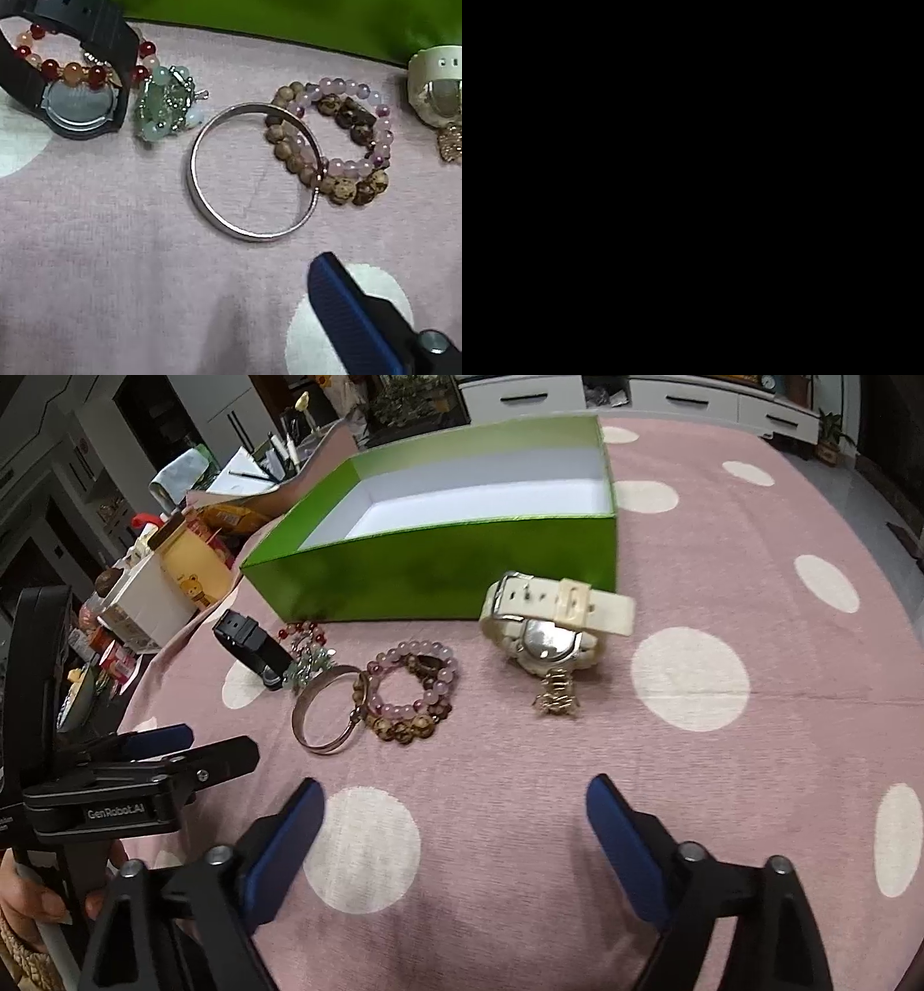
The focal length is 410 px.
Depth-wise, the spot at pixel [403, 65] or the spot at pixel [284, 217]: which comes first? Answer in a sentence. Between the spot at pixel [403, 65] and the spot at pixel [284, 217], the one more in the foreground is the spot at pixel [284, 217].
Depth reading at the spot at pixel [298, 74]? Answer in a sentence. The camera depth at the spot at pixel [298, 74] is 20.9 centimetres.
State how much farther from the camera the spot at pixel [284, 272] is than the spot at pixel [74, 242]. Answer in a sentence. The distance from the camera to the spot at pixel [284, 272] minus the distance to the spot at pixel [74, 242] comes out to 2.4 centimetres.
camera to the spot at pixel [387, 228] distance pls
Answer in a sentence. Relative to the camera, the spot at pixel [387, 228] sits at a depth of 19.5 centimetres.
